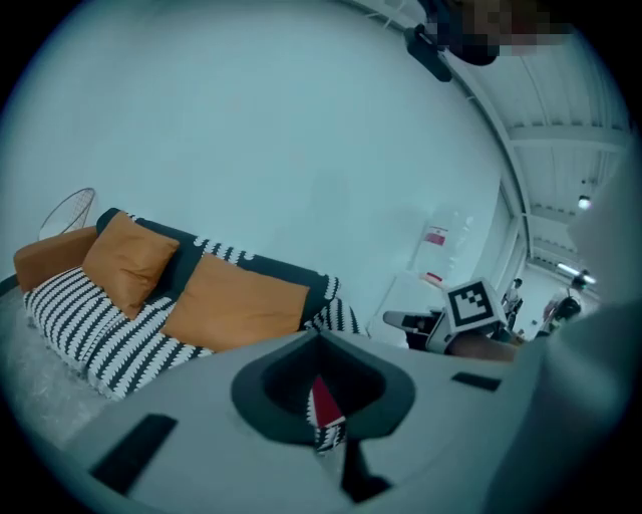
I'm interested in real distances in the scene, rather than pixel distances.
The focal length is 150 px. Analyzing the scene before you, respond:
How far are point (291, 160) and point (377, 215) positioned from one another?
54.5cm

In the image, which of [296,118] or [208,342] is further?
[296,118]

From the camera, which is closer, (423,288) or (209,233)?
(209,233)

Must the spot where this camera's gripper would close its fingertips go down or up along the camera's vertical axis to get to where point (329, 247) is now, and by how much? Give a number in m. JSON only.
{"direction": "up", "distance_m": 0.109}

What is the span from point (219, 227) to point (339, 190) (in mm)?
630

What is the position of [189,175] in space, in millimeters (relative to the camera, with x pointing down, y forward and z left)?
(-404, 544, 646)

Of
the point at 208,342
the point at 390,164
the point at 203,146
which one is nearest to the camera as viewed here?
the point at 208,342

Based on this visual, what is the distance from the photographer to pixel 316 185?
70.4cm

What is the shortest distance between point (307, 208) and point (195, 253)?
0.587m

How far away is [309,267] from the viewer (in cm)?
81.6

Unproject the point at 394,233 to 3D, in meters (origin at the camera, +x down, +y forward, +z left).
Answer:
(-0.152, 0.879, -0.453)

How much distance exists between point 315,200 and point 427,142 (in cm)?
89.9

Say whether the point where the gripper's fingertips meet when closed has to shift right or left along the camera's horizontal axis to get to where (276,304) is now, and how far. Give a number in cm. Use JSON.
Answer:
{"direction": "left", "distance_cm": 18.4}

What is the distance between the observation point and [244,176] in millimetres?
617

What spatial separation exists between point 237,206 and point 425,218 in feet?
3.763

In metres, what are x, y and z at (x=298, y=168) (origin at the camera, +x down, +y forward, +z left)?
(-0.431, 0.662, 0.111)

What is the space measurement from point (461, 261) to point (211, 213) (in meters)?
1.870

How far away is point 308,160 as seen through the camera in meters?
0.660

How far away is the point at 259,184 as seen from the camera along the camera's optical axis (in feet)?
2.116

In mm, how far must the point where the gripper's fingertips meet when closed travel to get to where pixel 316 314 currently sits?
733

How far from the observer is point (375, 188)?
77.2cm

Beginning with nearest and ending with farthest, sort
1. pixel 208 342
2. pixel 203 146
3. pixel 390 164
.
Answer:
pixel 208 342 → pixel 203 146 → pixel 390 164

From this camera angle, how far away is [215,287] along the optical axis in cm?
49.5

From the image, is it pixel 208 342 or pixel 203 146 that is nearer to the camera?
pixel 208 342

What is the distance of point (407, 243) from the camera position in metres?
0.923

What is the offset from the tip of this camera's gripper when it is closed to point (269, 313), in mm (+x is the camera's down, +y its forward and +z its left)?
(153, 416, 201)

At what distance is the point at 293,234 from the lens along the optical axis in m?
0.747
